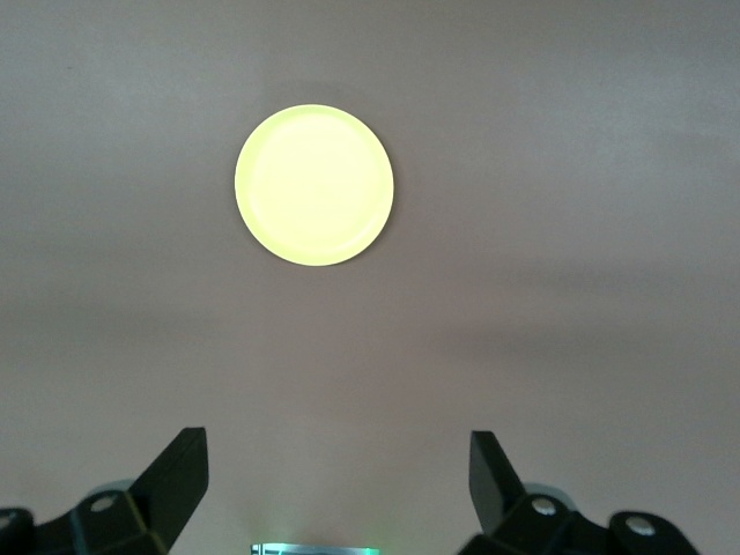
Confirm or deny: the yellow plate near (315, 174) is wider than 5.7 inches. True or false?
Answer: True
Can you tell how far the yellow plate near (315, 174) is from the camera? [inches]
Answer: 20.9
